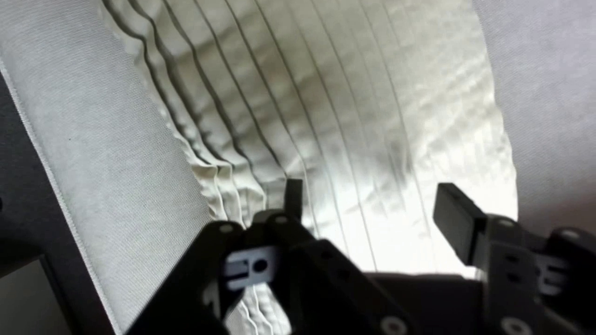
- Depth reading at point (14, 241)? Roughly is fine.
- about 35 inches
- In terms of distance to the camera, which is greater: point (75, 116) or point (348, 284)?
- point (75, 116)
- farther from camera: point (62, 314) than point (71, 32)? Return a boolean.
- true
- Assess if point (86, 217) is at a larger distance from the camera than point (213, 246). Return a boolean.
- true
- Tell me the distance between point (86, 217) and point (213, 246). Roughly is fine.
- about 11 inches
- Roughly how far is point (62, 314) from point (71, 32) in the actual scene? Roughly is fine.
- about 37 inches
